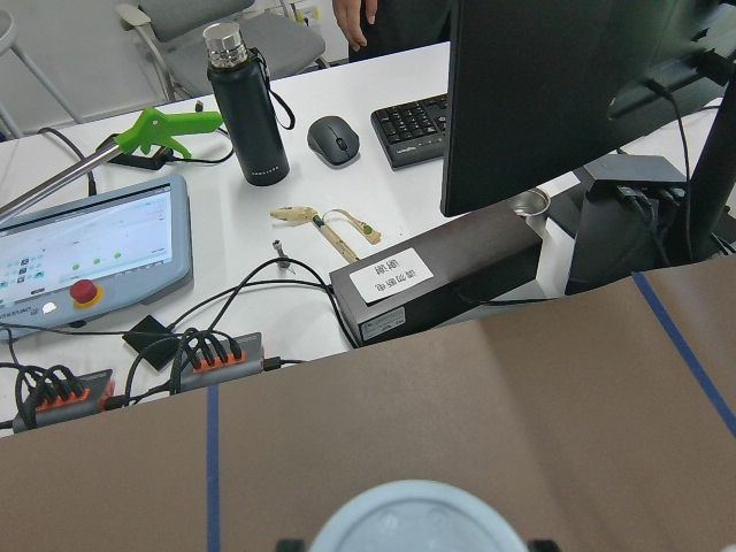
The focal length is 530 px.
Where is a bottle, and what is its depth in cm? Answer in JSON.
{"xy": [236, 75], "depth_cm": 67.6}
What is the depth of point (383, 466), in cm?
41.2
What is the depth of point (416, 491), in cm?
18.5
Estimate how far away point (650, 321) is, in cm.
46.3
